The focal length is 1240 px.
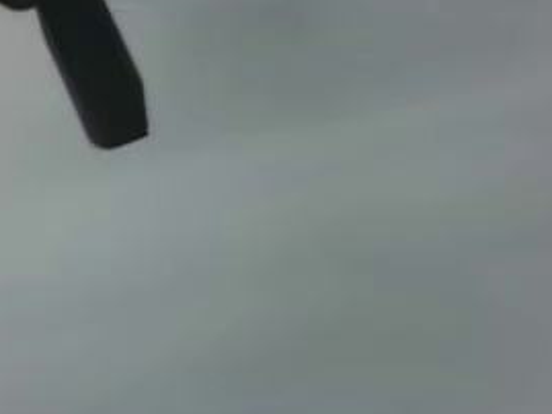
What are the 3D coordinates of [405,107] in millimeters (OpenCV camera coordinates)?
(29, -22, 279)

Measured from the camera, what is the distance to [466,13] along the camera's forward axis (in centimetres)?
28.7

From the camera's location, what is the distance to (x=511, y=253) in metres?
0.260

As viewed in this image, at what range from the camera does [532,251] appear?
259mm

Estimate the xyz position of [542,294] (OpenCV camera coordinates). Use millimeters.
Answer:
(54, 18, 255)

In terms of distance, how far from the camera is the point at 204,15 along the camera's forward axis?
0.298 m

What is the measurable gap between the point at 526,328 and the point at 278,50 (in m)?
0.088

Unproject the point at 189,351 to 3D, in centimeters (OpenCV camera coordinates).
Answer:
(-1.8, 3.1, 26.1)

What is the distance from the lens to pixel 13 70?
0.300 m

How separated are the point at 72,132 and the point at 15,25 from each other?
0.035m

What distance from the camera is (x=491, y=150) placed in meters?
0.271

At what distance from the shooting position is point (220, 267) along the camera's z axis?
268mm

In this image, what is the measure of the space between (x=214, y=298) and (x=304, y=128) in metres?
0.045

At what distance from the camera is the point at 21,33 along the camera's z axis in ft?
0.997

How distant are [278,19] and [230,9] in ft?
0.040

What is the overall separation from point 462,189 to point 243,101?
0.180ft

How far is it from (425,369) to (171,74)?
0.308 ft

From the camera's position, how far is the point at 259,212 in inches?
10.73
